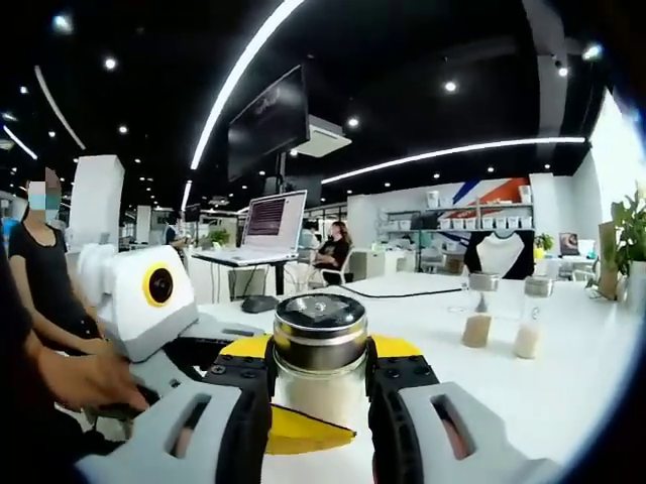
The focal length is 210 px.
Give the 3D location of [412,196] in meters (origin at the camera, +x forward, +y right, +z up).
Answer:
(5.233, 2.430, 1.222)

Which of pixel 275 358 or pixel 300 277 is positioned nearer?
pixel 275 358

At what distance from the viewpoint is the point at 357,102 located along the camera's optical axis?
104.71 inches

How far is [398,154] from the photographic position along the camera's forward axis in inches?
163.98

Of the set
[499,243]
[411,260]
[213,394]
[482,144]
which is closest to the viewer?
[213,394]

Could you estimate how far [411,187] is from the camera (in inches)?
213.09

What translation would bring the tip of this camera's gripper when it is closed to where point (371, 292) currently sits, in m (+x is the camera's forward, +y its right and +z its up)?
(0.556, 0.158, -0.115)

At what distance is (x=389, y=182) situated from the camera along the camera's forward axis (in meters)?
5.599

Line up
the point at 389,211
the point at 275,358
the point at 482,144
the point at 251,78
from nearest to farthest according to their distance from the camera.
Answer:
the point at 275,358 < the point at 251,78 < the point at 482,144 < the point at 389,211

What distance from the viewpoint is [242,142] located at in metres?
0.875

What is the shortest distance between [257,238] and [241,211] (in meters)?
5.010

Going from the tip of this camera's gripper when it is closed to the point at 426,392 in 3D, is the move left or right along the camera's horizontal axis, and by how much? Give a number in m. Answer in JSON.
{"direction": "right", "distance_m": 0.022}

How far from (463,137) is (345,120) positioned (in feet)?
7.451

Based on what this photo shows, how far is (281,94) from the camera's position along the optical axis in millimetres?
664

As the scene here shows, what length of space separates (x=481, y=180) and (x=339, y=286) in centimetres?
521.9

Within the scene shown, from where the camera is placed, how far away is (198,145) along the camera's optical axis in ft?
9.685

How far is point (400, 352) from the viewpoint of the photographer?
8.0 cm

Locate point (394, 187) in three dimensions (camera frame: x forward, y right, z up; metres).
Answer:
(5.612, 2.050, 1.543)

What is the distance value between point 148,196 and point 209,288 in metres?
5.522

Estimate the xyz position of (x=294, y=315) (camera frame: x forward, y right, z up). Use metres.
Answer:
(0.095, -0.013, -0.034)

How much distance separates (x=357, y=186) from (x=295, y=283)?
14.309 ft

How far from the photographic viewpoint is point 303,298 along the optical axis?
0.365ft

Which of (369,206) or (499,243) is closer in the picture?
(499,243)

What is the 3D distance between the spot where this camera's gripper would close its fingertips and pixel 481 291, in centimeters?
26.5

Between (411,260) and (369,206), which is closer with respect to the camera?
(411,260)

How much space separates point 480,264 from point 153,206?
7.221m

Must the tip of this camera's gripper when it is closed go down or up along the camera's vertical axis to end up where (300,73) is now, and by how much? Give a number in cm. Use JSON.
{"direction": "up", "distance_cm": 66.1}
